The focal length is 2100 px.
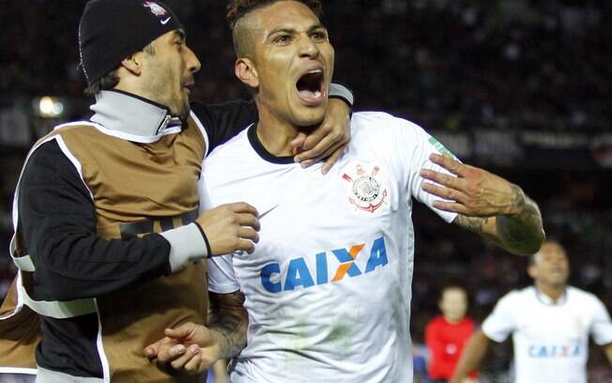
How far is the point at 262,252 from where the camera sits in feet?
23.2

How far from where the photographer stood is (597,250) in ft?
139

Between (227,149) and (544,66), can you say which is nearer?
(227,149)

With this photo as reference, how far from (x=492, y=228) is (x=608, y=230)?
1517 inches

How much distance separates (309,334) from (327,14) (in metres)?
35.9

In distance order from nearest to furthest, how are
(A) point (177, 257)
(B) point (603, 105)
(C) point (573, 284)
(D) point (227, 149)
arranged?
(A) point (177, 257) → (D) point (227, 149) → (C) point (573, 284) → (B) point (603, 105)

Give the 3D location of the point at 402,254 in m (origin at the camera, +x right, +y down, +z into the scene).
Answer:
(0.33, 0.22, 7.25)

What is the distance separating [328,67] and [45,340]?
137 cm

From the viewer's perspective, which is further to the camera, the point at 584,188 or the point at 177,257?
the point at 584,188

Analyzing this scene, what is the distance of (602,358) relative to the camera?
28.2 metres

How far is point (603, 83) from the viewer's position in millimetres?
46094

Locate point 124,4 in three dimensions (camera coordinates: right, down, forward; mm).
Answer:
(-627, -646, 7254)

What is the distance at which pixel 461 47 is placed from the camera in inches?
1831

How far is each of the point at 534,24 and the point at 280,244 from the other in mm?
42673

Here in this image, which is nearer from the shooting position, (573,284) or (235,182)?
(235,182)

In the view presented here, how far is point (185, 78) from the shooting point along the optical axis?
24.0 feet

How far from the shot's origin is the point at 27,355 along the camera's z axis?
24.6ft

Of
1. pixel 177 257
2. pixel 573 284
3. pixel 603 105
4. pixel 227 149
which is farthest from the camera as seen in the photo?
pixel 603 105

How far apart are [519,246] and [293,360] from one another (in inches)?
34.2

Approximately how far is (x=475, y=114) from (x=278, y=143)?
113 feet

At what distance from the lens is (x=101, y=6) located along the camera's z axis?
727cm

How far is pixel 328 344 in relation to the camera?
7.01 m

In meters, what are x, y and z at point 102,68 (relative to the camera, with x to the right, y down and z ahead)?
(-0.69, -0.42, 7.18)
